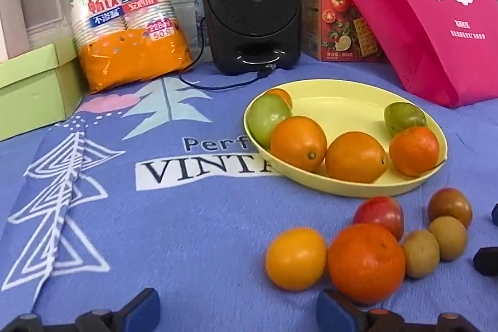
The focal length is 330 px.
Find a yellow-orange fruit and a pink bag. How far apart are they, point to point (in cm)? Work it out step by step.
Yellow-orange fruit: at (296, 259), depth ~ 15.6 cm
Pink bag: at (424, 7), depth ~ 30.6 cm
Offset in the image plane ~ 35.2 cm
Depth offset = 30.6 - 15.6 = 15.0 cm
Straight-line distance = sqrt(offset in the image plane**2 + depth offset**2) = sqrt(35.2**2 + 15.0**2) = 38.3 cm
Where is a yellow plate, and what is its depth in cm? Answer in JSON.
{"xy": [353, 109], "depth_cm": 32.3}
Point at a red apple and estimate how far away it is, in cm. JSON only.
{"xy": [379, 213], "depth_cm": 17.4}
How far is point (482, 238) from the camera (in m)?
0.180
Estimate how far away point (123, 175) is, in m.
0.242
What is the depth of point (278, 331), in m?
0.146
